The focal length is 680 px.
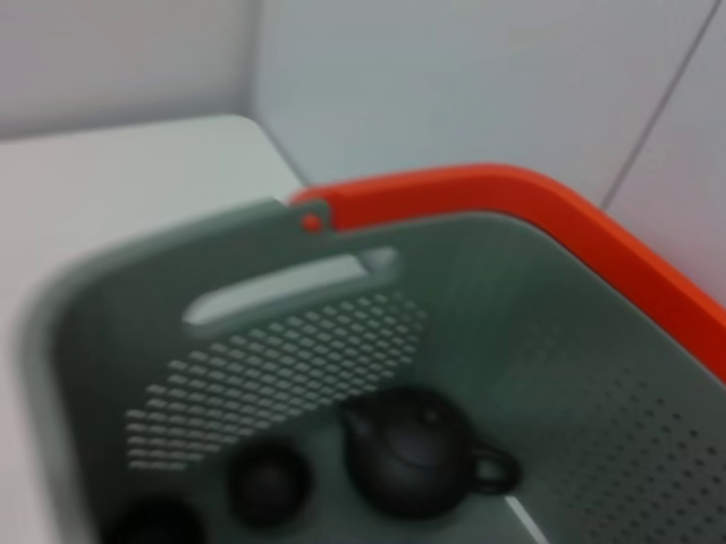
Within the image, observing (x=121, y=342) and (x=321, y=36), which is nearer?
(x=121, y=342)

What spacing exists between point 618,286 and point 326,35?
0.315 metres

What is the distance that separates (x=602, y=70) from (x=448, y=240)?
0.369 feet

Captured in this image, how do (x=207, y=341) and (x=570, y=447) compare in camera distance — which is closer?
(x=207, y=341)

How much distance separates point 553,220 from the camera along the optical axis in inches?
13.59

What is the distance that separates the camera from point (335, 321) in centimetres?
36.5

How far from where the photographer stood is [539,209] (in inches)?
13.68

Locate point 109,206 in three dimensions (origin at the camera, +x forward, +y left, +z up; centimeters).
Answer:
(54.0, 20.3, 5.4)

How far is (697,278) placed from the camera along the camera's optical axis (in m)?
0.329

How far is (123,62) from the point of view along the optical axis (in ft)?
1.957

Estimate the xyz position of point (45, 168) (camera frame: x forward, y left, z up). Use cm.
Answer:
(55.8, 26.1, 8.7)

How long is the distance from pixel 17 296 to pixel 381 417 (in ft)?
0.848

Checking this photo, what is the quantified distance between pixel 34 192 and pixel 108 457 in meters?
0.295

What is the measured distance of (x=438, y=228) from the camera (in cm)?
35.3

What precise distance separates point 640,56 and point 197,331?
241 millimetres

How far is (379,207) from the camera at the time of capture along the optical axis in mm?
324

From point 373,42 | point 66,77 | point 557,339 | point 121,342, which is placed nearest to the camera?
point 121,342

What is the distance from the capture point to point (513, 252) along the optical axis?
14.33 inches

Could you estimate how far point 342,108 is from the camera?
0.536 metres

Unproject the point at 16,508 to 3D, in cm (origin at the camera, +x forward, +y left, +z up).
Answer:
(35.9, 18.3, -12.0)

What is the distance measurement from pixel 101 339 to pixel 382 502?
0.187 metres

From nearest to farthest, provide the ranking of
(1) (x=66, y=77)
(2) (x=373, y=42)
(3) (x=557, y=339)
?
(3) (x=557, y=339), (2) (x=373, y=42), (1) (x=66, y=77)

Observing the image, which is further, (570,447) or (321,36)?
(321,36)
